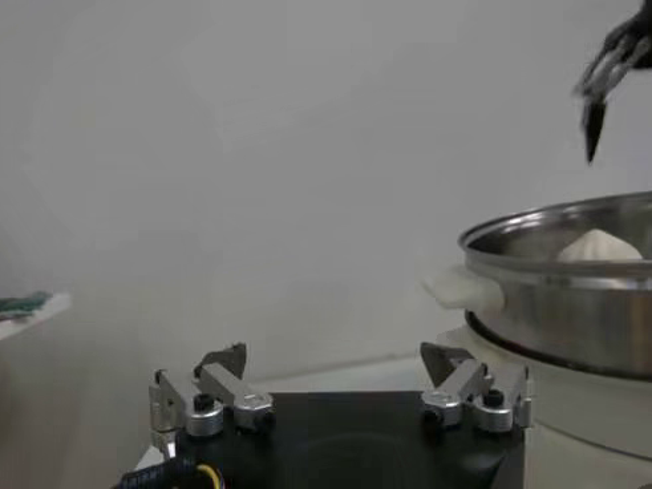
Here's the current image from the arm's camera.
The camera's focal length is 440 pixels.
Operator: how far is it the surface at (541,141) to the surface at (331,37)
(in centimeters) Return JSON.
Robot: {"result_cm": 34.0}
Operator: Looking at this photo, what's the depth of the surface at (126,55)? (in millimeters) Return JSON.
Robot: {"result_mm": 637}
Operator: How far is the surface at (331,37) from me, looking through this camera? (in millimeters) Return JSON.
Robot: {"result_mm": 628}
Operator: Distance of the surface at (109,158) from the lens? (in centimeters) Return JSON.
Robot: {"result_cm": 66.3}
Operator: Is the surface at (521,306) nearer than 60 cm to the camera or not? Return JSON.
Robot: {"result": true}
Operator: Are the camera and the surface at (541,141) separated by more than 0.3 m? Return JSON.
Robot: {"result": true}
